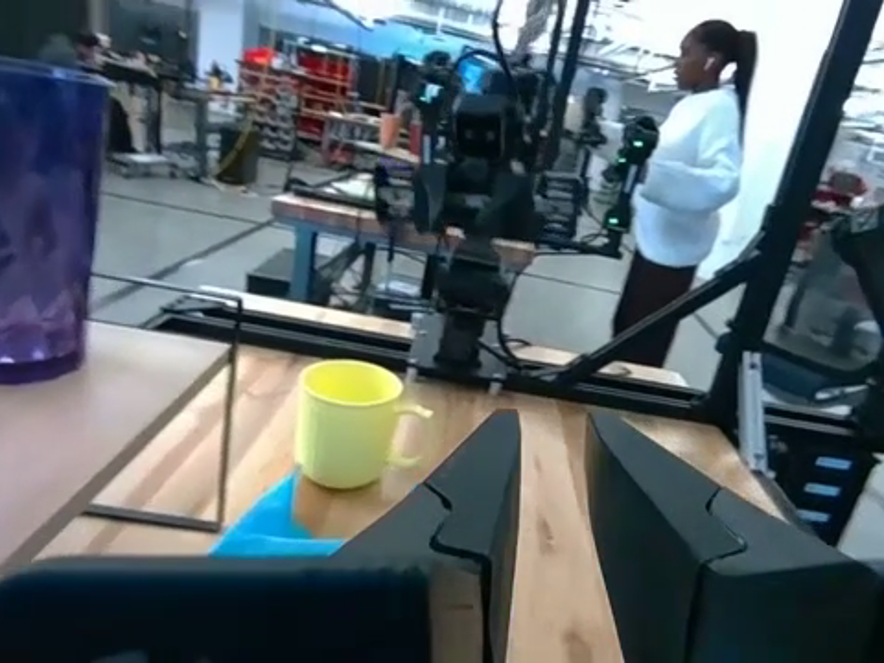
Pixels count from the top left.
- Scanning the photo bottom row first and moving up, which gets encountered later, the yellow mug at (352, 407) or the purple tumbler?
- the purple tumbler
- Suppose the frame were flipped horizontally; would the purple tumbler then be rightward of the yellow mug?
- yes
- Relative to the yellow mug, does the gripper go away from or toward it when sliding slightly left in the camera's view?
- toward
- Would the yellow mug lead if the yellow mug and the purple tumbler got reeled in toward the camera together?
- no
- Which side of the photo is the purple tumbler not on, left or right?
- right
